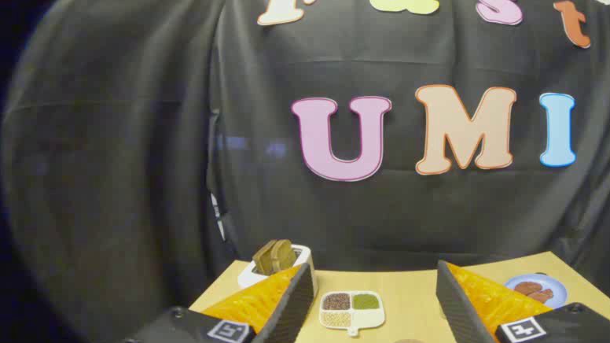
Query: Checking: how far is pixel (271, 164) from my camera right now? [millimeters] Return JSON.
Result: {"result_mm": 857}
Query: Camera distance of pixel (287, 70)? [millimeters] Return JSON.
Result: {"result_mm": 780}
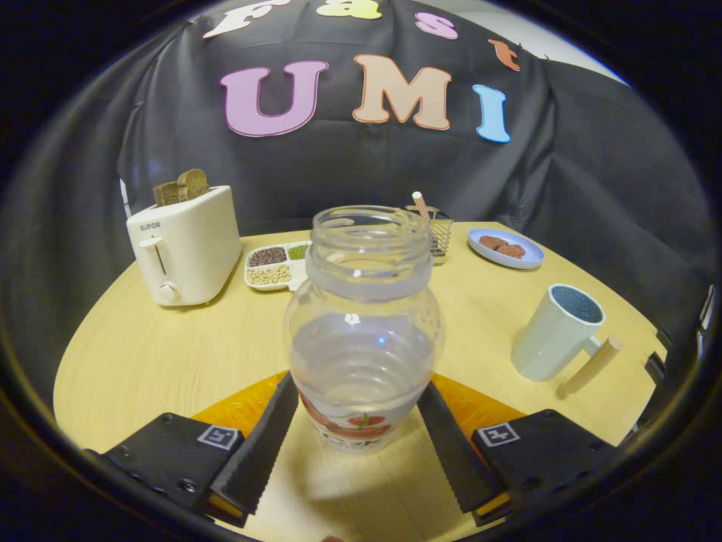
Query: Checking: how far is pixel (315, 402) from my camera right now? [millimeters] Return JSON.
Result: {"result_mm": 89}
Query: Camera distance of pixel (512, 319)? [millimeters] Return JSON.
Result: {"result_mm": 304}
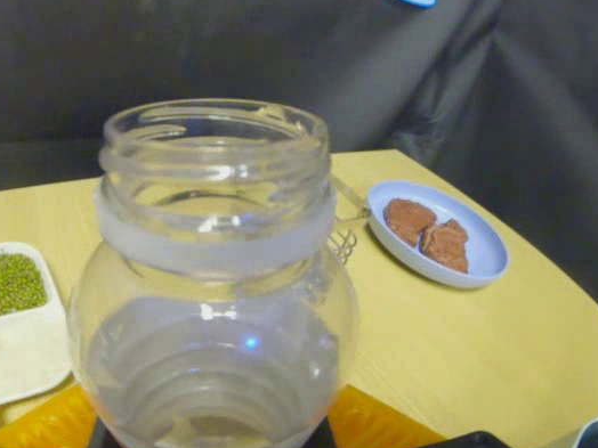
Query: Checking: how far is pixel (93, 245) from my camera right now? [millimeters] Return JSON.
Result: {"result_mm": 274}
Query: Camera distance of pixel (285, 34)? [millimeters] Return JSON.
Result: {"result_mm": 519}
